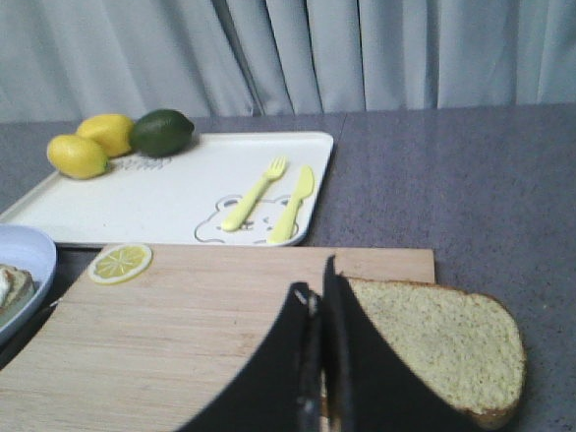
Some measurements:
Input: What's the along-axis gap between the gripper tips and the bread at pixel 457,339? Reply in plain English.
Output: Around 17.9 centimeters forward.
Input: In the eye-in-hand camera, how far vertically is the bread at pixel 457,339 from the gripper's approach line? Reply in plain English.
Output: Approximately 14.5 centimeters down.
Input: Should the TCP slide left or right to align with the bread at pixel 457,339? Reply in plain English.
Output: Looks like right.
